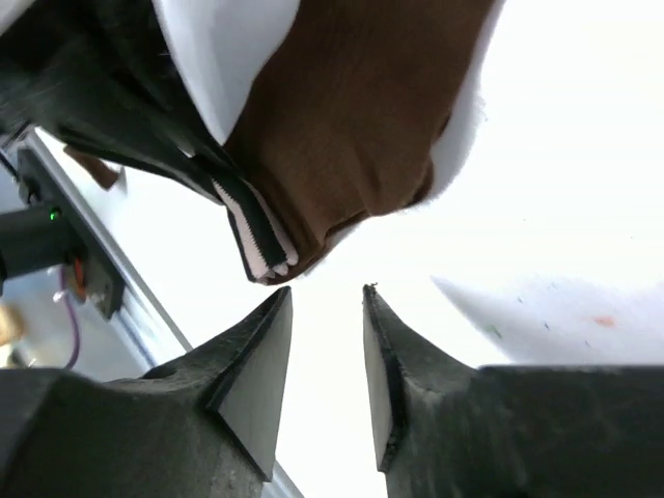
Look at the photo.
**Work out how far the surface at (621, 249) is from the camera's viewpoint. Measure in centimetres. Leave out the unit.**
12.6

**What's the 3D distance the surface at (517, 481) to the surface at (232, 241) in centimetres? Leave out the unit.**
23.9

**Can you tell me which is farther away, the surface at (517, 481) or the surface at (266, 33)?**
surface at (266, 33)

